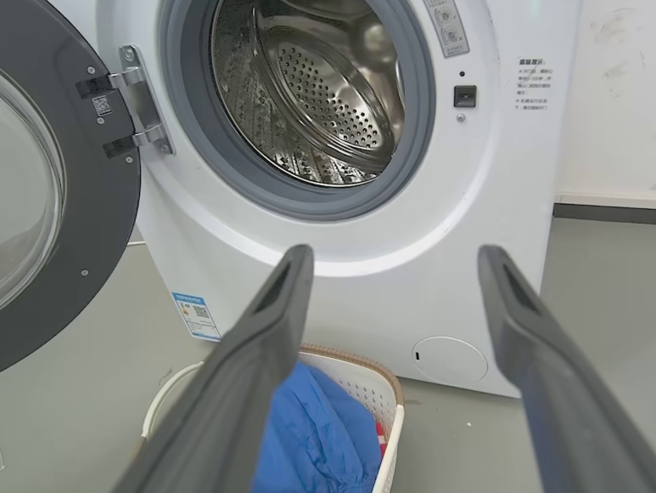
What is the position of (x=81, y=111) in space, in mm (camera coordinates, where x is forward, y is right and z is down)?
(514, -281, -155)

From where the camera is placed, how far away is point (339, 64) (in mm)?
819

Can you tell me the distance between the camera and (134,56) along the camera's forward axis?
54.5 cm

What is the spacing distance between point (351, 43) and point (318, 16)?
3.07 inches

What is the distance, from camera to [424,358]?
637 millimetres

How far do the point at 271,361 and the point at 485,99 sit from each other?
395mm

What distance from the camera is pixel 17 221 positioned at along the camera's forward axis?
0.502 meters

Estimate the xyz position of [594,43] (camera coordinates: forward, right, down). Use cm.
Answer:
(78.0, 54.5, -41.9)

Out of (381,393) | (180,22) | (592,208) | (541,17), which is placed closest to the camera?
(541,17)

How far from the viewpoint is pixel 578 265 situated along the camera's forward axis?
876mm

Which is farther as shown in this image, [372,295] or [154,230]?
[154,230]

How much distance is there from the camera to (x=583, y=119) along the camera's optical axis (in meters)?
0.865

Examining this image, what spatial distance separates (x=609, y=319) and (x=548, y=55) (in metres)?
0.609

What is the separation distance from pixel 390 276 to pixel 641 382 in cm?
46.9

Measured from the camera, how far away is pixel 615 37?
0.758 metres

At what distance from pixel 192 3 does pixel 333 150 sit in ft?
1.473

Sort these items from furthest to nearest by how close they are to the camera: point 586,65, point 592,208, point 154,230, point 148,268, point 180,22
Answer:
point 148,268, point 592,208, point 586,65, point 154,230, point 180,22

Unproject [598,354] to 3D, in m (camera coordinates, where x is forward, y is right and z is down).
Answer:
(0.684, 0.474, 0.191)

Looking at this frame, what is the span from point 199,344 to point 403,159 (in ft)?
1.964

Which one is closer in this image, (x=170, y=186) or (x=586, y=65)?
(x=170, y=186)

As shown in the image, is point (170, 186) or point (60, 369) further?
point (60, 369)

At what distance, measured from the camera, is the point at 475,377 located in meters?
0.622

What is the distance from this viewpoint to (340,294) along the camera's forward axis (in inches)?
24.43
